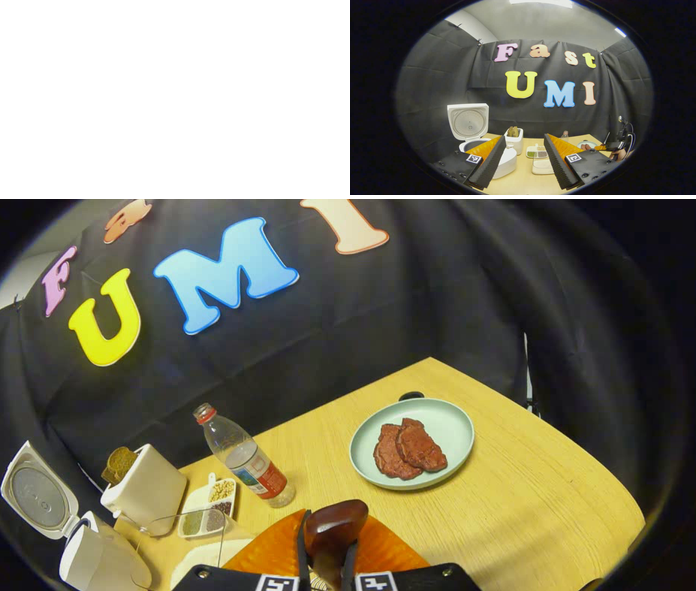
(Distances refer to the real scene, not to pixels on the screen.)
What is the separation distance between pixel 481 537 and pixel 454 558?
0.128ft

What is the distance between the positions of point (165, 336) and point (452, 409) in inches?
28.09

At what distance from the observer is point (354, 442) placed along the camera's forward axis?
388 millimetres

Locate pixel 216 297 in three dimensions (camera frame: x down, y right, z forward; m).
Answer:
(-0.296, -0.331, 0.514)

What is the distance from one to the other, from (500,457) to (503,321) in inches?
21.27

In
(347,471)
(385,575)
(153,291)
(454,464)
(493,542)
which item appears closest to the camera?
(385,575)

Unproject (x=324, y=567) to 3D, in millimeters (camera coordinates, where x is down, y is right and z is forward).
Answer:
(91, -8, 85)

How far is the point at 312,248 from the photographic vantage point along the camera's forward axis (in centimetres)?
52.6

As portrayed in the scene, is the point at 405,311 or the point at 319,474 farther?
the point at 405,311

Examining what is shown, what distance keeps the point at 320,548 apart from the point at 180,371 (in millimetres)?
667

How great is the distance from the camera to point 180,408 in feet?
1.907

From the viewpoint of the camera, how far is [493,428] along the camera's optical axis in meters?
0.323

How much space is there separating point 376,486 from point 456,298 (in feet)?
2.013

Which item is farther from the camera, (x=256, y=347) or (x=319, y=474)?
(x=256, y=347)

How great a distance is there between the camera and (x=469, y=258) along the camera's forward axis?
0.550 metres

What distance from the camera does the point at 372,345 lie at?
65.3 cm

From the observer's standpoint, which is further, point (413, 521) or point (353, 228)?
point (353, 228)

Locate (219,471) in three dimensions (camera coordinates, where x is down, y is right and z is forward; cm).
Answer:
(20.7, -31.1, 50.2)

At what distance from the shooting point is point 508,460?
10.21 inches

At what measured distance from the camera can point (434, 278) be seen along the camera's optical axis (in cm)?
59.9

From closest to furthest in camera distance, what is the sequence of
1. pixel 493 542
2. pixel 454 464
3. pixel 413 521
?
1. pixel 493 542
2. pixel 413 521
3. pixel 454 464

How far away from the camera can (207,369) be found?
1.871ft

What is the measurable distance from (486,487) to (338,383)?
499mm
